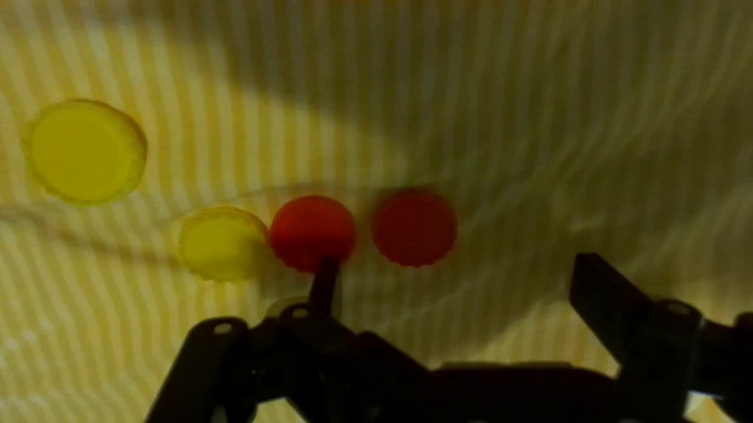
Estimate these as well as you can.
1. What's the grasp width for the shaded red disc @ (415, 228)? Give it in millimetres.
around 30 mm
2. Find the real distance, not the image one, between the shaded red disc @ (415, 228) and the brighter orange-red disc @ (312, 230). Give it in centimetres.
around 3.6 cm
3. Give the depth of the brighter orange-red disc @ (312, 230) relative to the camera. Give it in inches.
around 6.0 in
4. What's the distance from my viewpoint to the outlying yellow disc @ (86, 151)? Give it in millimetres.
around 134 mm
